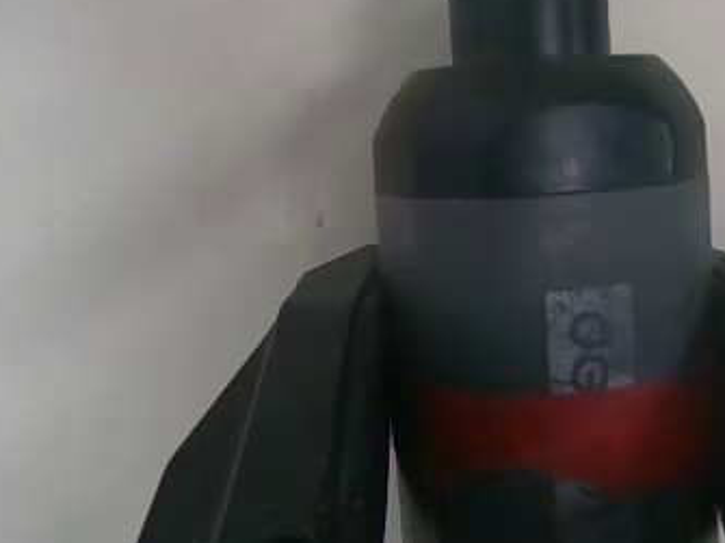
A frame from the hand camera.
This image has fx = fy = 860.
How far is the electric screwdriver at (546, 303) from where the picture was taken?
About 7.5 cm from the camera.
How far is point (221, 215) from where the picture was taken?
About 12.1 cm from the camera.
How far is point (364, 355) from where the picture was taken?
About 7.8 cm from the camera.
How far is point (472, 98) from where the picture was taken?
About 7.8 cm from the camera.
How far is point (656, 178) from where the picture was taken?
About 7.5 cm from the camera.
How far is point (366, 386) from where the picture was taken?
About 7.7 cm from the camera.
